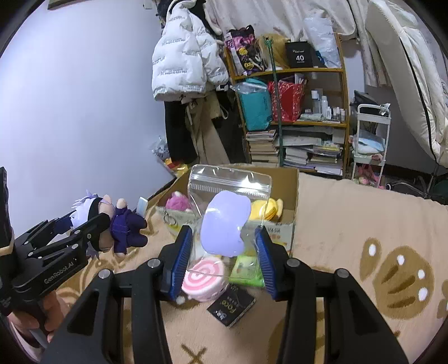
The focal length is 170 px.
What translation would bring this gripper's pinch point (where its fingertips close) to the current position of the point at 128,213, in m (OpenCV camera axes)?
(-0.108, -0.006, 0.044)

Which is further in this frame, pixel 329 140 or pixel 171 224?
pixel 329 140

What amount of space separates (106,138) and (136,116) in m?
0.28

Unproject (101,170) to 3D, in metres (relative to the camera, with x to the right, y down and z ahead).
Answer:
(-0.835, -0.103, 0.968)

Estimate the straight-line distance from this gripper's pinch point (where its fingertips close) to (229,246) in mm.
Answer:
31

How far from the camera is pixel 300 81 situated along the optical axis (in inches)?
31.10

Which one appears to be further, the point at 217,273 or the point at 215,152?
the point at 215,152

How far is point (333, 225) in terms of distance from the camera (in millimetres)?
307

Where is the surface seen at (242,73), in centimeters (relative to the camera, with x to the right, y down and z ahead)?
(11.9, -70.1, 91.0)

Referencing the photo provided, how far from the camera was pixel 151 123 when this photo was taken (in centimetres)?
119.3

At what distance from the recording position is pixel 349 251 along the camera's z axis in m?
0.24

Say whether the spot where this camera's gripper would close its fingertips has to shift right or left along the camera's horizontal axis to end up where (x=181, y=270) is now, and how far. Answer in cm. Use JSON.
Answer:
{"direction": "left", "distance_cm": 2.3}

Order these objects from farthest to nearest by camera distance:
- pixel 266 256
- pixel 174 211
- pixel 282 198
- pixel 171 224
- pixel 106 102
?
pixel 106 102, pixel 282 198, pixel 171 224, pixel 174 211, pixel 266 256

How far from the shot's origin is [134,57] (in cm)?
92.1

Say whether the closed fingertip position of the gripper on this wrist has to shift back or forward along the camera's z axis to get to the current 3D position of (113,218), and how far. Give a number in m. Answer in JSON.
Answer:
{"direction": "forward", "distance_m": 0.039}

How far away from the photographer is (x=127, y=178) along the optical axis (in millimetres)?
1135

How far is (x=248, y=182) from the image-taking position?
0.413ft

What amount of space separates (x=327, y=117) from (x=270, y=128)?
38.2 centimetres

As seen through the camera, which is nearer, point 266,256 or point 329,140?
point 266,256

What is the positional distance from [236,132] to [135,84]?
0.86m

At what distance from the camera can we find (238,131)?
47.61 inches

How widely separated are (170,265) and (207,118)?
1147mm

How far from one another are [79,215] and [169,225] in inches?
7.52

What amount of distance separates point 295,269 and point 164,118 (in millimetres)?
1423

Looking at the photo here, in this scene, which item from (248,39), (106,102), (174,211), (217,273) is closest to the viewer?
(217,273)

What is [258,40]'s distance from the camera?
0.77 meters

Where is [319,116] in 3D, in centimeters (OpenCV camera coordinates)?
(56.9, -41.6, 85.1)
